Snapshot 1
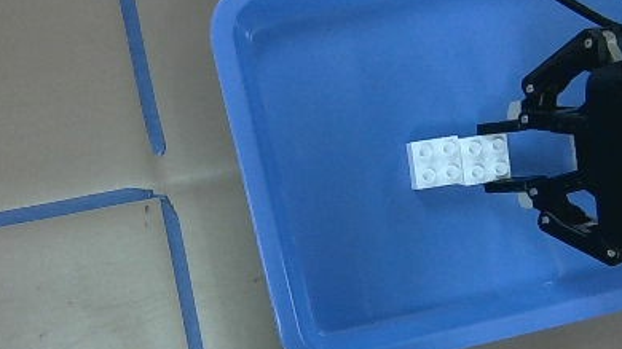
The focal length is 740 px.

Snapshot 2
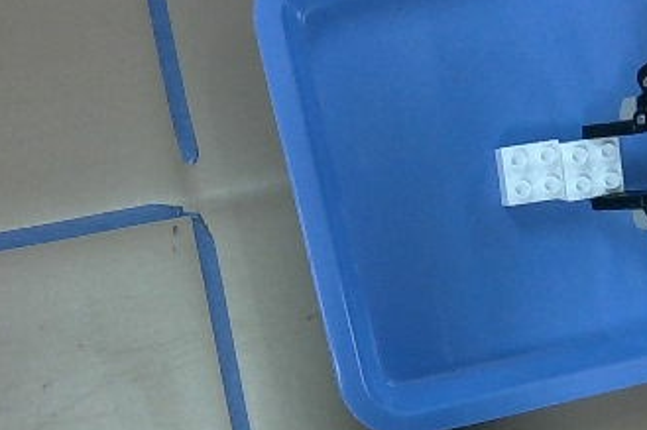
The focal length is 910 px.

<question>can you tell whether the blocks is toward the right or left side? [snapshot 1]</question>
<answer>Right.</answer>
